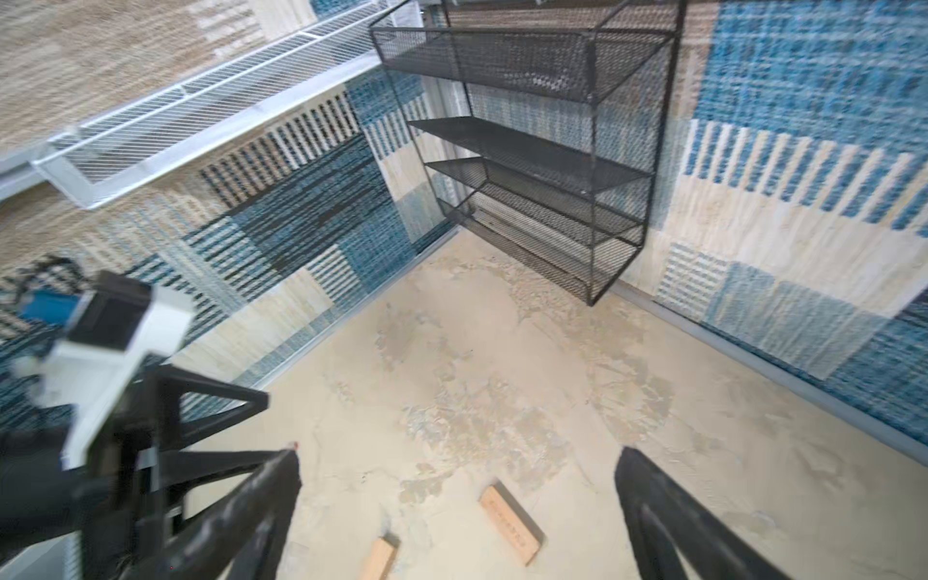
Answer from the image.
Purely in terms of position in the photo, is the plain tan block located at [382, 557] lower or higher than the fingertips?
Lower.
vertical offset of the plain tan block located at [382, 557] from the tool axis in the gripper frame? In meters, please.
Down 0.345 m.
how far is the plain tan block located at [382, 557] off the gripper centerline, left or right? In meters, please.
Left 0.086 m.
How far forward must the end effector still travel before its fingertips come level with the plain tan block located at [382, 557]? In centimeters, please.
14.4 cm.
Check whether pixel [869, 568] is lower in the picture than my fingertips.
Yes.
